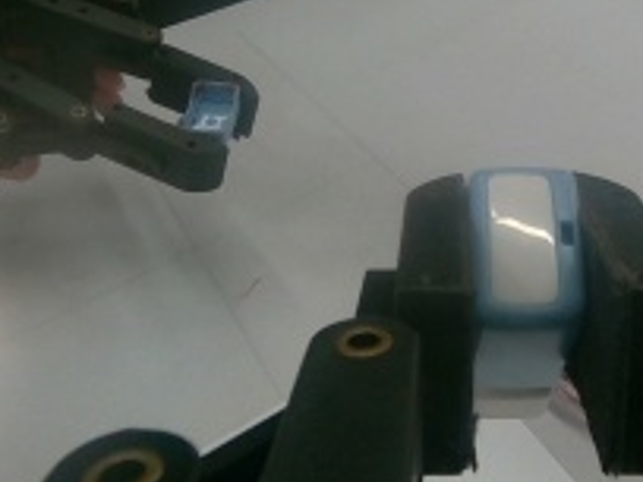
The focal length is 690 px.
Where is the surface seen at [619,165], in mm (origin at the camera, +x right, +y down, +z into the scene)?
(130, -33, 282)

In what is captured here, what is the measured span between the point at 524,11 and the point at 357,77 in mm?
117

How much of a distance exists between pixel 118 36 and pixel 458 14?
0.237 m

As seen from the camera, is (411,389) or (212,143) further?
(212,143)

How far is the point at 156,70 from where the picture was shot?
0.269 m

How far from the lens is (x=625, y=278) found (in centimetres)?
6.9

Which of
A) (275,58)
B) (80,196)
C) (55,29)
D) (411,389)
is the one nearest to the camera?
(411,389)

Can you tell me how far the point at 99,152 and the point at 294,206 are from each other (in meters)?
0.097

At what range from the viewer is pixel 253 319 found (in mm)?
273

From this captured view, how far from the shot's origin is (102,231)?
1.119 ft

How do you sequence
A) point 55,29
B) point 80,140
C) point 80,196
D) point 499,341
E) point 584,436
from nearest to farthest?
1. point 499,341
2. point 584,436
3. point 80,140
4. point 55,29
5. point 80,196

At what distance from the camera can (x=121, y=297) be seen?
303 mm

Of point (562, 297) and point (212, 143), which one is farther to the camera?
point (212, 143)

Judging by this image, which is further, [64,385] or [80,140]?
[64,385]

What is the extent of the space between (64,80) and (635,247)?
0.843 ft

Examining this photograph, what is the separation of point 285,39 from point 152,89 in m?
0.193

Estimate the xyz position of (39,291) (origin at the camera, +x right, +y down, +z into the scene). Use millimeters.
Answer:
(-117, 20, 320)

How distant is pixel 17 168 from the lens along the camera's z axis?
0.829 feet

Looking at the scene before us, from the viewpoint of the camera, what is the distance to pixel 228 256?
0.304 metres

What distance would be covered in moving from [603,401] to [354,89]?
32.5cm

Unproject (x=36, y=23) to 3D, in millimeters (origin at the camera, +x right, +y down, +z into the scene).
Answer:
(-100, -78, 263)

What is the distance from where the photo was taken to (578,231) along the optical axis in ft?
0.274

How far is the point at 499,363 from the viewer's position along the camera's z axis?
88mm
